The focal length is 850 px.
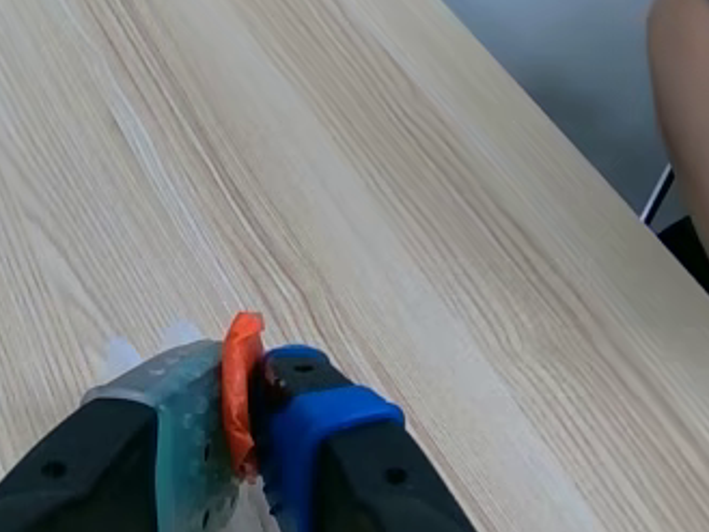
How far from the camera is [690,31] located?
0.502 meters

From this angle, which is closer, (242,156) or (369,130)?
(242,156)

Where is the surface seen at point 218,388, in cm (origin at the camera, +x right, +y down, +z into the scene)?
(-1.9, 1.8, 12.0)

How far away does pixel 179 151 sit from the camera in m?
0.446

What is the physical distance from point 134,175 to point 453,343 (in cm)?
18.0

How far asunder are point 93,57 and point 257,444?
0.409 m

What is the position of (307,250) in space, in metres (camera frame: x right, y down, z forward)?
(-0.024, -0.007, 0.420)

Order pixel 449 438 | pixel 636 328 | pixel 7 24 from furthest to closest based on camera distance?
pixel 7 24, pixel 636 328, pixel 449 438

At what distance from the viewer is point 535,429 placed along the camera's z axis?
38.0cm

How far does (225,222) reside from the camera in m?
0.420

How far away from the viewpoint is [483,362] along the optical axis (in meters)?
0.398

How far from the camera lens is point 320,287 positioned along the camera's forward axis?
1.336ft

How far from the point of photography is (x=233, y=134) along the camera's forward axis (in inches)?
18.27

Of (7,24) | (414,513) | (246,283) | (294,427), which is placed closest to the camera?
(414,513)

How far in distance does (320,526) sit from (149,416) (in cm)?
2.5

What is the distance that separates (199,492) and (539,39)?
2.419 ft

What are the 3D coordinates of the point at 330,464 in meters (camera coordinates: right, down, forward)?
(-0.003, 0.022, 0.094)

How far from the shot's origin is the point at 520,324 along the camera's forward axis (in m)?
0.420

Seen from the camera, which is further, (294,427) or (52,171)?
(52,171)

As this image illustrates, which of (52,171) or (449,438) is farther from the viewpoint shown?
(52,171)

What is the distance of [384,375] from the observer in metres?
0.381

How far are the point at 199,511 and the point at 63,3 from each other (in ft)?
1.511

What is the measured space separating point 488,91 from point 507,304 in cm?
17.0
